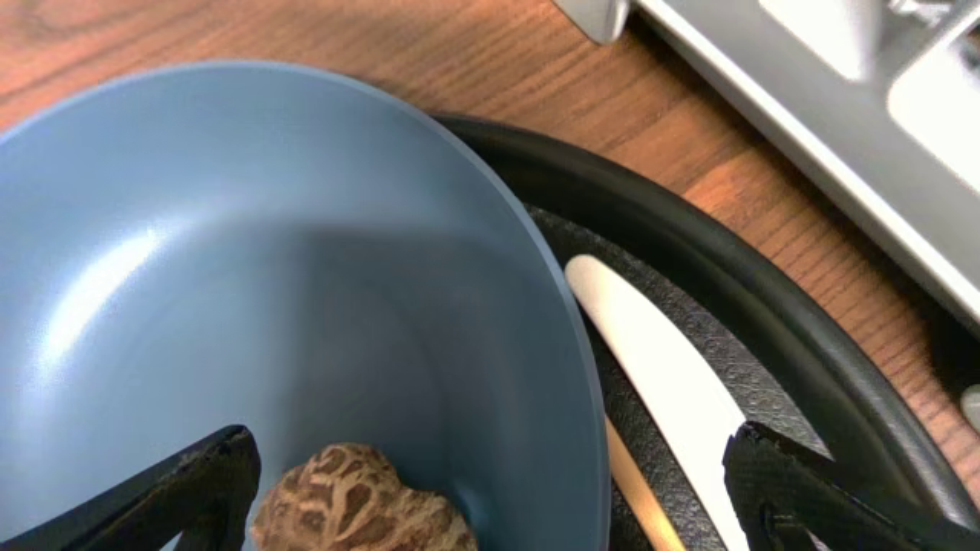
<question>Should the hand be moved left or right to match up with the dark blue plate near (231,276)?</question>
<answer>left</answer>
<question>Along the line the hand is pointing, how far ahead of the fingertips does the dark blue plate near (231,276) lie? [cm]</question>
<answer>7.8</answer>
